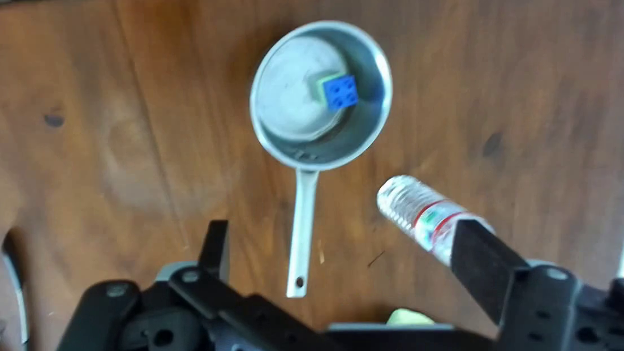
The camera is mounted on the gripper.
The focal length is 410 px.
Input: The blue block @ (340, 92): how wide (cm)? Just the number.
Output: 3.8
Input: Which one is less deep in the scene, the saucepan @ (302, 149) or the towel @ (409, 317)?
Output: saucepan
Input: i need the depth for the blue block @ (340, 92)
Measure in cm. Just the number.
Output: 48.6
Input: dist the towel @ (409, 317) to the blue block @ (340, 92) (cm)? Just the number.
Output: 40.2
